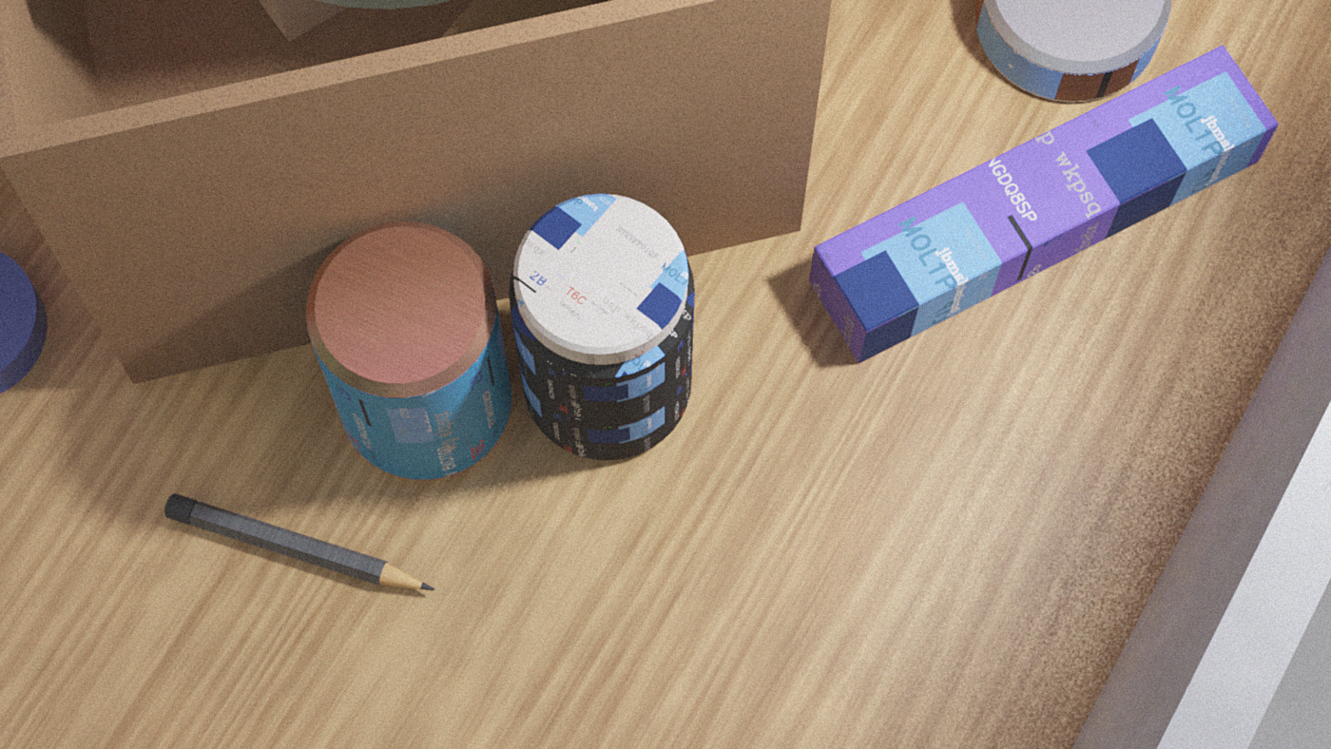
Depth reading at the pencil at [288, 543]? Answer in a sentence.
Its depth is about 960 mm.
From where this photo was taken, how far away is the spot at [0, 188]? Tell me briefly.
Looks like 1029 mm.
What is the Euclidean distance between the can at [412, 349] and the box at [1040, 202]? Tell me briefly.
Somewhere around 285 mm.
How far from the camera would you say the jar at [604, 326] is? Answer in a sentence.
It's about 871 mm away.
Say how far the jar at [604, 326] is from the pencil at [288, 543]. Answer in a sentence.
That's roughly 184 mm.
